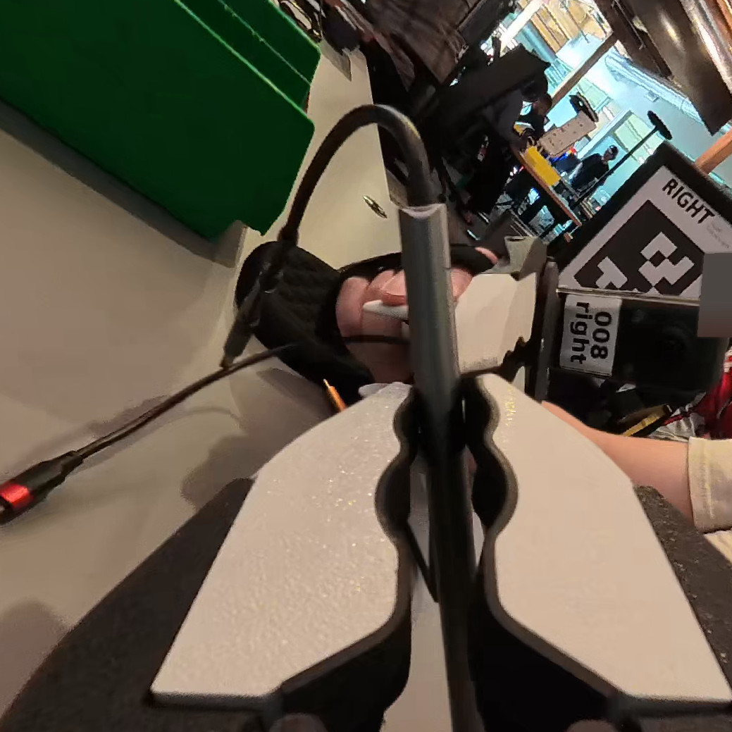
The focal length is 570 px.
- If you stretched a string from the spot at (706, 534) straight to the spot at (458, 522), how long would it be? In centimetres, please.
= 39.7
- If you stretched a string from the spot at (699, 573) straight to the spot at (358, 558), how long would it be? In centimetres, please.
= 4.8
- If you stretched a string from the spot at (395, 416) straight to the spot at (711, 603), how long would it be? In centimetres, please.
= 6.3
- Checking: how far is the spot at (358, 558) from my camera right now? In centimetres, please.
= 7.9
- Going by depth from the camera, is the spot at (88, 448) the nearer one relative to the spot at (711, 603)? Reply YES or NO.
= NO
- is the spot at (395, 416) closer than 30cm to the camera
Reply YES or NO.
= YES
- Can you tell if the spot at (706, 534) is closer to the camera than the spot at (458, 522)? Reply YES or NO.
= NO
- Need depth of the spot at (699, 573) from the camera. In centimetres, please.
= 7.0
